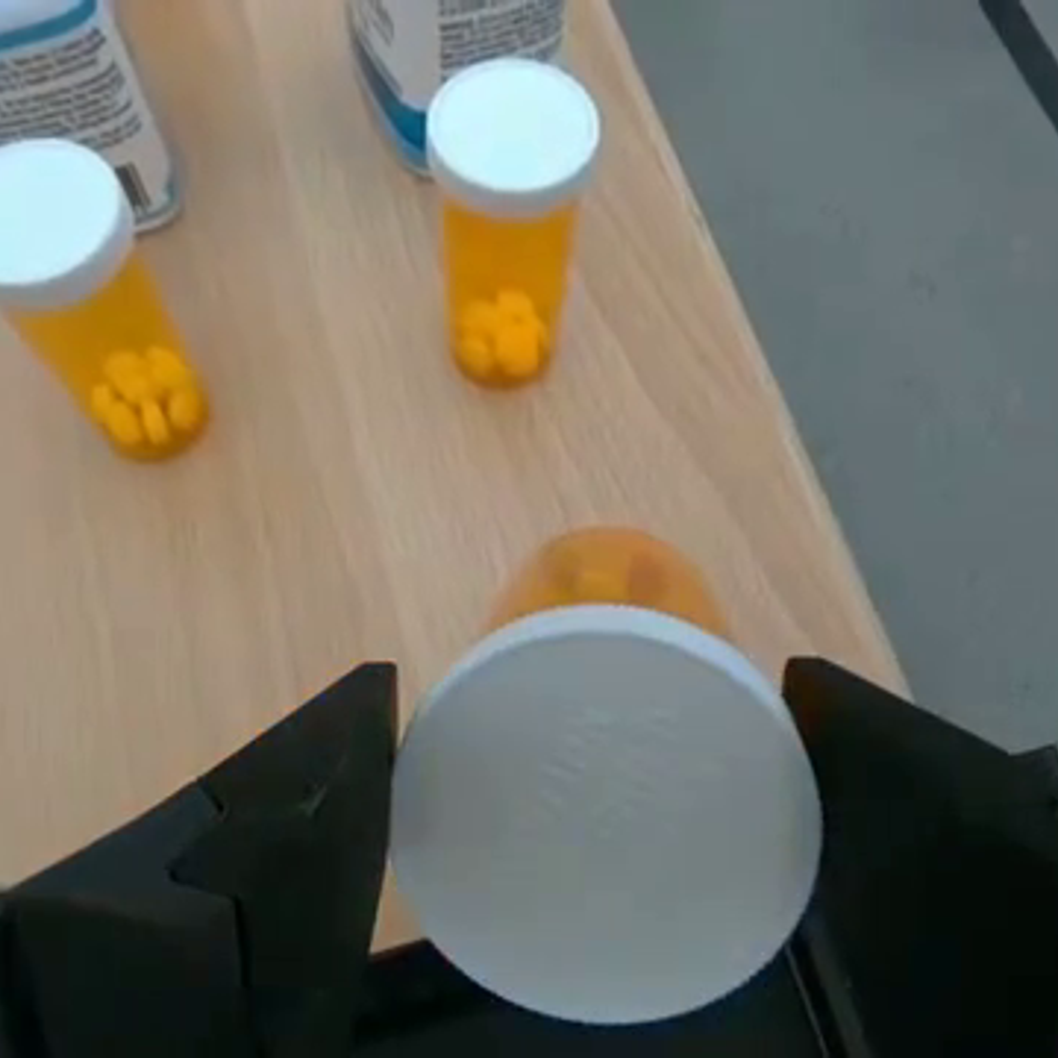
<question>What distance is the white cap near x=512, y=119 from the camera at in metres?</question>
<answer>Around 0.146 m</answer>
<question>How broad is the white cap near x=512, y=119 in metres?</question>
<answer>Around 0.026 m</answer>
<question>If you stretched a string from the small orange bottle near x=36, y=239 straight to the white cap near x=512, y=119, how long would it be in metres?</question>
<answer>Around 0.072 m</answer>
